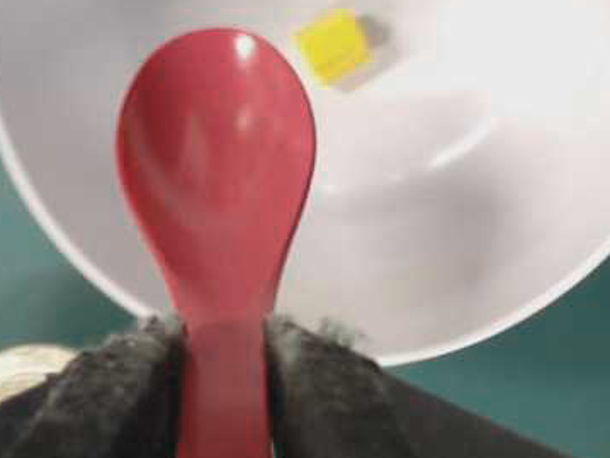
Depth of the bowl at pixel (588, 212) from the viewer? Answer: The bowl at pixel (588, 212) lies at roughly 0.228 m from the camera.
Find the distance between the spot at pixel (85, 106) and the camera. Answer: The spot at pixel (85, 106) sits 0.244 m from the camera.
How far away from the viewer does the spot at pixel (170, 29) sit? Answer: From the lens, the spot at pixel (170, 29) is about 0.267 m away.
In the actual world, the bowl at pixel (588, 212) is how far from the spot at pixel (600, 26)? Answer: The distance from the bowl at pixel (588, 212) to the spot at pixel (600, 26) is 0.048 m.
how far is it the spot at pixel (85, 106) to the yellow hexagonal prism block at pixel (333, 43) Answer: The distance separating the spot at pixel (85, 106) and the yellow hexagonal prism block at pixel (333, 43) is roughly 0.060 m.
